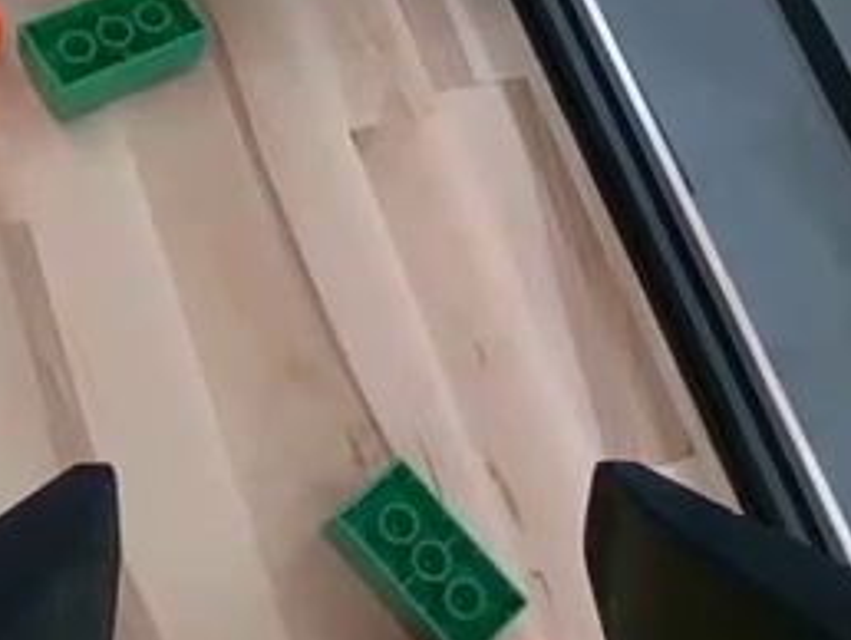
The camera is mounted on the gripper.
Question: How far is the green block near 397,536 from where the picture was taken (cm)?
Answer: 35.6 centimetres

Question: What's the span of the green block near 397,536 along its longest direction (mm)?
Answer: 62 millimetres

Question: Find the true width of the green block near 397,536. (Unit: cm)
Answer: 3.6 centimetres

